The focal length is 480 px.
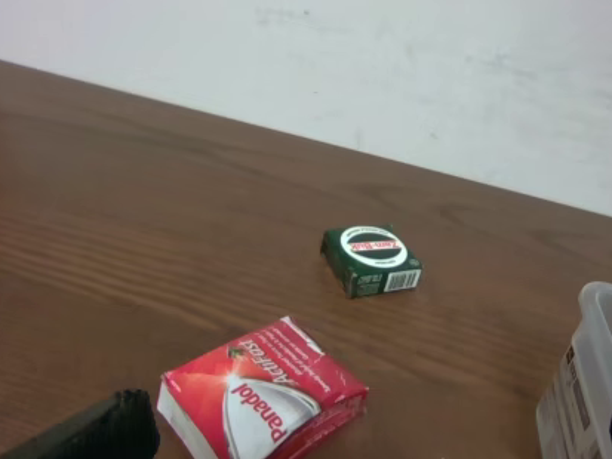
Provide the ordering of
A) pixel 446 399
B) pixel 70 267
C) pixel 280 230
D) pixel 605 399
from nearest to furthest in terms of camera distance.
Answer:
pixel 605 399
pixel 446 399
pixel 70 267
pixel 280 230

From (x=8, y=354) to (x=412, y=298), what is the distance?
0.887ft

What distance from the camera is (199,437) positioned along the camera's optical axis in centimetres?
23.4

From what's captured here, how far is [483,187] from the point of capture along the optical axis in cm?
58.7

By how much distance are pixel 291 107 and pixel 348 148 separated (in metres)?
0.088

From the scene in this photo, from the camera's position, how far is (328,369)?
0.869ft

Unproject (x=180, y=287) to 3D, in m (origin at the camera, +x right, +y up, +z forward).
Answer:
(-0.089, -0.042, 0.360)

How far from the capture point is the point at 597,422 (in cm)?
8.0

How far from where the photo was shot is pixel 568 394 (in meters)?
0.246

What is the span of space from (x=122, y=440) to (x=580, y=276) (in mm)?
473

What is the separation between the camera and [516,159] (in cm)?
57.1

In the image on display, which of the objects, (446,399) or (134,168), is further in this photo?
(134,168)

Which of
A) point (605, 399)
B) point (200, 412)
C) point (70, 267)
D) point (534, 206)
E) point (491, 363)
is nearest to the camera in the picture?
point (605, 399)

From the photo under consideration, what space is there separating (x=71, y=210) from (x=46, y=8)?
0.343 m

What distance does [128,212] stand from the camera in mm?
431

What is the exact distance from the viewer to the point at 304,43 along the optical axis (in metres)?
0.566

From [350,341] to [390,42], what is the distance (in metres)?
0.361

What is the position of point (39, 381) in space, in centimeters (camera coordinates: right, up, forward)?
(-14.5, -8.3, 28.2)

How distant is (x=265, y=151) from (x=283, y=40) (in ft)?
0.426

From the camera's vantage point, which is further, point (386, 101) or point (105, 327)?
point (386, 101)

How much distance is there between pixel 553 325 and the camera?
1.246ft

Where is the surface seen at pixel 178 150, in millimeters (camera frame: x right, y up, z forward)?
(-135, 85, 544)
